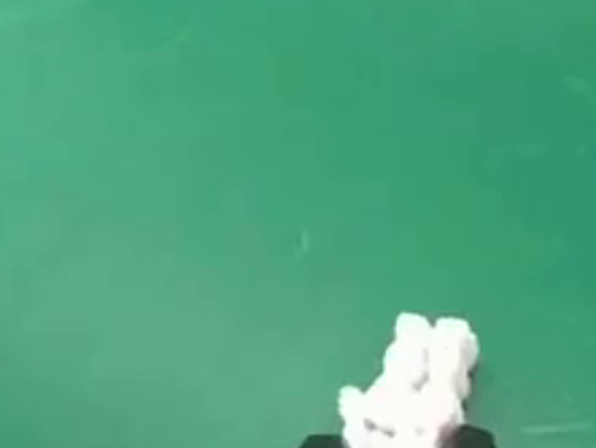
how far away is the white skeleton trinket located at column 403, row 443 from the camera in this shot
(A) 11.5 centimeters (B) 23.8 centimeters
(A)

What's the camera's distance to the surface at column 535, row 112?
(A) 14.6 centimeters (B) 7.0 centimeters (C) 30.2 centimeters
(A)

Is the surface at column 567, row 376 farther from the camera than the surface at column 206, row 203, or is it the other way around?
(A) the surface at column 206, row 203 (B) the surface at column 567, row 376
(A)

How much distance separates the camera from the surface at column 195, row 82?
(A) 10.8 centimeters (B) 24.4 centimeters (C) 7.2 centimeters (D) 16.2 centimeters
(D)

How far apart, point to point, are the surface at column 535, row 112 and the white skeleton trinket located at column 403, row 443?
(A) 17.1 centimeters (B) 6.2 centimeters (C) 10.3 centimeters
(B)

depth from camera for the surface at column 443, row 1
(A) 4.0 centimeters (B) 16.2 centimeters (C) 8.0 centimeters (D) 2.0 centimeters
(B)

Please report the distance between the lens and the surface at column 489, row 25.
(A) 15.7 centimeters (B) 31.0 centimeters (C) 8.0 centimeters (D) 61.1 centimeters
(A)

